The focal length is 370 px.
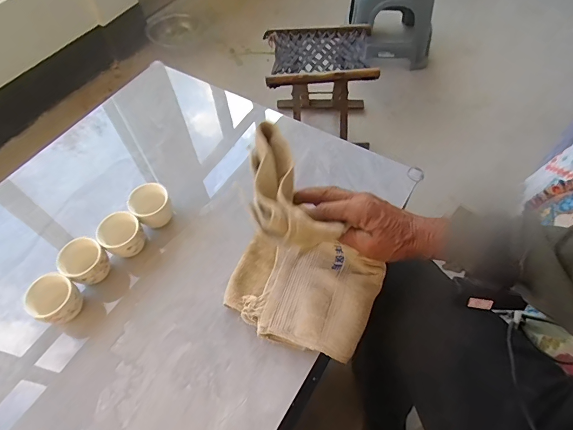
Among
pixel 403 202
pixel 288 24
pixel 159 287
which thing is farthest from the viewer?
pixel 288 24

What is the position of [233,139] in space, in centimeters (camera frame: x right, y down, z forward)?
(-9.4, -13.4, 66.5)

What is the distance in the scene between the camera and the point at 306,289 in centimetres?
48.5

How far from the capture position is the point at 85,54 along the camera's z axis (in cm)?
152.8

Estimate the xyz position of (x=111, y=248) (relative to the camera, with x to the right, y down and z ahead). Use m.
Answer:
(-0.240, 0.045, 0.512)

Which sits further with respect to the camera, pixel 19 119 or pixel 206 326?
pixel 19 119

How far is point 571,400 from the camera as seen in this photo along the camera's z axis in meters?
0.42

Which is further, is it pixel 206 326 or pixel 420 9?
pixel 420 9

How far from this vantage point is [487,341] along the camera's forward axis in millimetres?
489

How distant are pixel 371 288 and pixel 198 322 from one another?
229 millimetres

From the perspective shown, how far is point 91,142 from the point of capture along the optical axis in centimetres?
67.6

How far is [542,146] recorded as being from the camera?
1.35 metres

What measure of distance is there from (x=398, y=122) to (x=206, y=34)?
941mm

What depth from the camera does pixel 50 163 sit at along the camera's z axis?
0.66m

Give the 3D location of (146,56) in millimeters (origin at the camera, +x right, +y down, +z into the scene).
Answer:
(-611, -692, 1633)

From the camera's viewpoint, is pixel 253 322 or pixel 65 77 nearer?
pixel 253 322

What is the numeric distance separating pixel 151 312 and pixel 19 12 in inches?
55.10

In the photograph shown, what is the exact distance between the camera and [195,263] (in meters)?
0.55

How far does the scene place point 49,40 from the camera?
1.41 metres

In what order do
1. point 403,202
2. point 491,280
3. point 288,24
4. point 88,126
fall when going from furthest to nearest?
point 288,24, point 88,126, point 403,202, point 491,280

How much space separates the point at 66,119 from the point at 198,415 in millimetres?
1435

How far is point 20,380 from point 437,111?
1531 mm

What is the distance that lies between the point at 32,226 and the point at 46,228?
0.03 m
